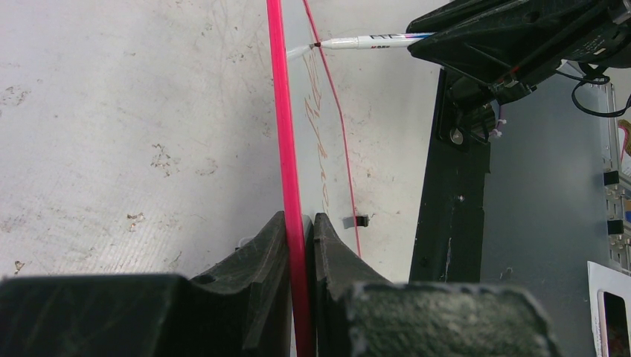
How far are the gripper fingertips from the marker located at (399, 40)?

7.1 in.

